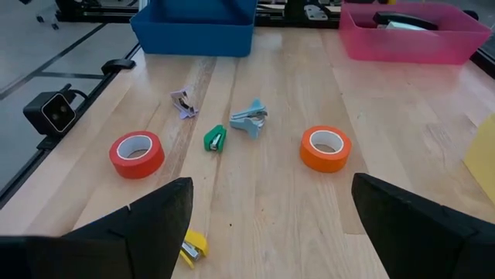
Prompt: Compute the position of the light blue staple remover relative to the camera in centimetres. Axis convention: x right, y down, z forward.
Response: (-0.3, -2.8, 34.9)

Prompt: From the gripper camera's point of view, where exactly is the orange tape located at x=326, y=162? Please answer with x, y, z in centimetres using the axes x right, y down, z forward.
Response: (9.3, 2.6, 30.0)

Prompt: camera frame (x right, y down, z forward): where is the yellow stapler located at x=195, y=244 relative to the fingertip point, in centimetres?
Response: (-6.0, 7.8, 12.3)

